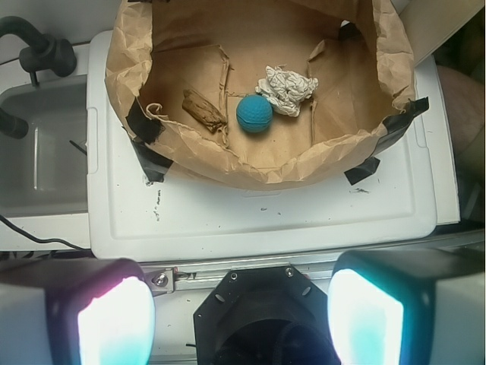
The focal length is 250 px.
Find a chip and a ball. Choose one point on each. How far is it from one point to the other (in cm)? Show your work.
Chip: pixel (203, 107), depth ≈ 27.9 cm
Ball: pixel (254, 114), depth ≈ 26.6 cm
Offset across the image ≈ 5.6 cm
Depth offset = 27.9 - 26.6 = 1.3 cm
Straight-line distance = √(offset across the image² + depth offset²) = √(5.6² + 1.3²) = 5.7 cm
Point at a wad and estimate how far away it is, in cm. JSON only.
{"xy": [286, 88], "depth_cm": 27.1}
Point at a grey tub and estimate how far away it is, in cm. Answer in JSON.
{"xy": [39, 145], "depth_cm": 35.0}
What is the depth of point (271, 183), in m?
0.166
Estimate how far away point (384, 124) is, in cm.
17.3
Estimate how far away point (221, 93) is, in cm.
29.8
